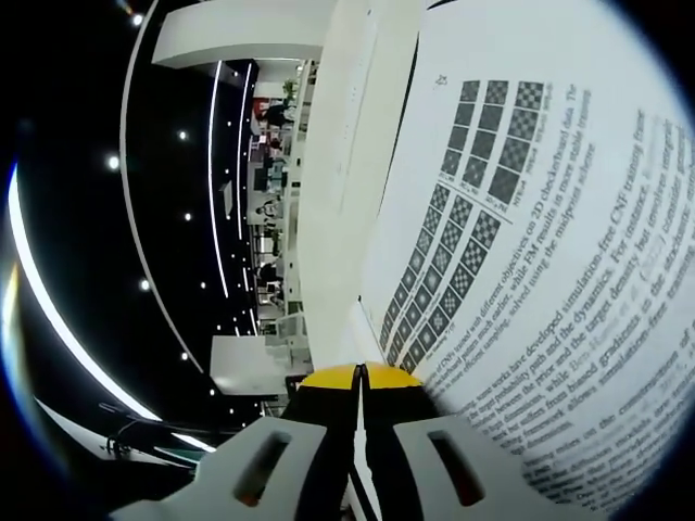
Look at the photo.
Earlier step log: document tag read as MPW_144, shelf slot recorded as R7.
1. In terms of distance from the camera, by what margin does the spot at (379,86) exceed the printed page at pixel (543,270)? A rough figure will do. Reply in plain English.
Relative to the printed page at pixel (543,270), the spot at (379,86) is further back by 0.1 metres.
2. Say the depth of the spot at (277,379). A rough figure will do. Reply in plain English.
The spot at (277,379) lies at roughly 3.7 metres from the camera.
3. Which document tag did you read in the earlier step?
The document tag I read was MPW_144.
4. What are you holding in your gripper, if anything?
Nothing that can be seen clearly
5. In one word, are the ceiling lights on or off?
On
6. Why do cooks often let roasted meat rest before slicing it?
Resting helps the meat keep more of its juices when it is cut.
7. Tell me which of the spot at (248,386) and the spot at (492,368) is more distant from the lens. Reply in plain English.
From the camera's viewpoint, the farther of the spot at (248,386) and the spot at (492,368) is the spot at (248,386).
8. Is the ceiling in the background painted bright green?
No, the ceiling in the background is black, with white lights.
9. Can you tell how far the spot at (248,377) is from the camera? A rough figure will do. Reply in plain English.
The distance from the camera to the spot at (248,377) is 3.5 metres.
